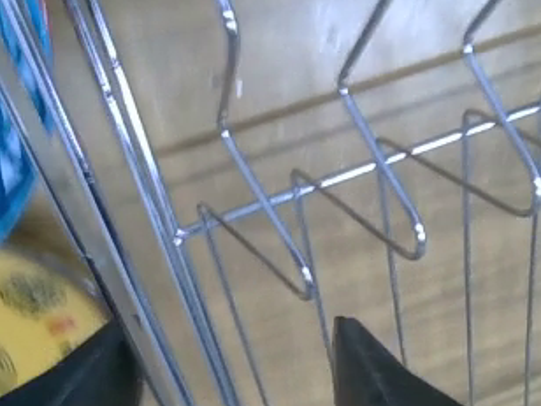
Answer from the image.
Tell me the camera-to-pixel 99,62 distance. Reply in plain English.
Maybe 21.5 cm.
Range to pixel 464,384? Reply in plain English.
Around 35.0 cm.
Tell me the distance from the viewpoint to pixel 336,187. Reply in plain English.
I'd say 26.5 cm.
